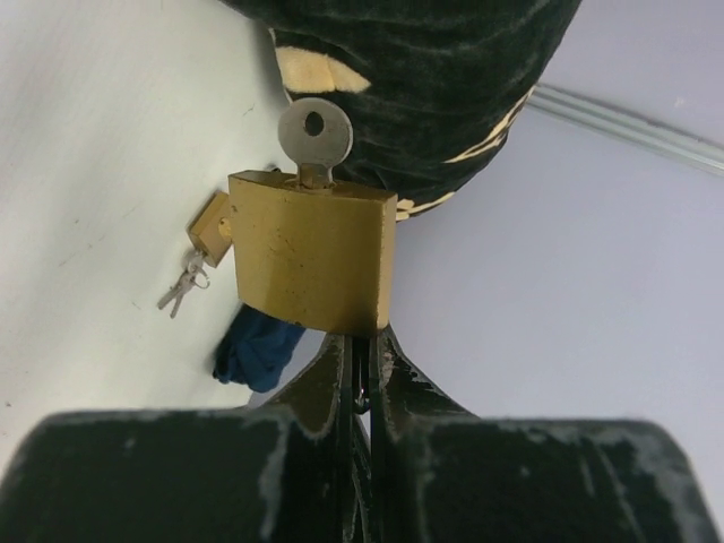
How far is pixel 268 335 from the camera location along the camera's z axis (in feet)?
1.682

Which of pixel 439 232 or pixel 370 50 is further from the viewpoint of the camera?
pixel 439 232

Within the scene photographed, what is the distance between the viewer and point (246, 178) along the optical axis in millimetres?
124

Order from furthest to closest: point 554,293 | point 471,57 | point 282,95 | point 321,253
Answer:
point 554,293 → point 282,95 → point 471,57 → point 321,253

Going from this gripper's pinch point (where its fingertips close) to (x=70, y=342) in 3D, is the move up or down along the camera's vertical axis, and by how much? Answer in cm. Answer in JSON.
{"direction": "down", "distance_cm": 2.5}

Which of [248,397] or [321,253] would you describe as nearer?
[321,253]

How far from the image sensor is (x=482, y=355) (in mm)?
736

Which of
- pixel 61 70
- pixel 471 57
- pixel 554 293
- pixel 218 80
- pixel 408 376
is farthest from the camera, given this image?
pixel 554 293

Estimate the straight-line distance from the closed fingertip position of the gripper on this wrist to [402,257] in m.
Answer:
0.632

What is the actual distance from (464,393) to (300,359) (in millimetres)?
280

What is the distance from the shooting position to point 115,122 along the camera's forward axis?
9.45 inches

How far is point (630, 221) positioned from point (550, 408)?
13.60 inches

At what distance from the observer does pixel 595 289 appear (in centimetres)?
73.4

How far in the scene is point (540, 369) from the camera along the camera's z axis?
2.368 ft

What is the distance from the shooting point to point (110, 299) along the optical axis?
293 mm

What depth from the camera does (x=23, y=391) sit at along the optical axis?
0.831 feet

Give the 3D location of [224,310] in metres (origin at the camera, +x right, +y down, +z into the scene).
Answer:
(-0.155, 0.043, 0.474)

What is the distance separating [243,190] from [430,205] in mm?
524

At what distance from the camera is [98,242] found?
0.263 meters

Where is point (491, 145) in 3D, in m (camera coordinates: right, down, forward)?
(0.133, -0.136, 0.477)

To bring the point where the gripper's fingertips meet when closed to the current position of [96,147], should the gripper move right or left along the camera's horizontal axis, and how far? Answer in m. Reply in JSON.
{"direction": "left", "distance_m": 0.144}

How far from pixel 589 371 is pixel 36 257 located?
0.740 meters

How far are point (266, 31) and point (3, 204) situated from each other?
0.228 m

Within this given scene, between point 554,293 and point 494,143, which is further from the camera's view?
point 554,293

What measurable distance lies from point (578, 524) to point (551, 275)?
2.542 feet

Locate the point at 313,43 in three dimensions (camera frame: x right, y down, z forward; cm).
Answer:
(-3.7, -15.5, 29.9)

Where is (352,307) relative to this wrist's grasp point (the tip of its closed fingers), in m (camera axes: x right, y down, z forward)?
(-0.002, -0.009, -0.029)
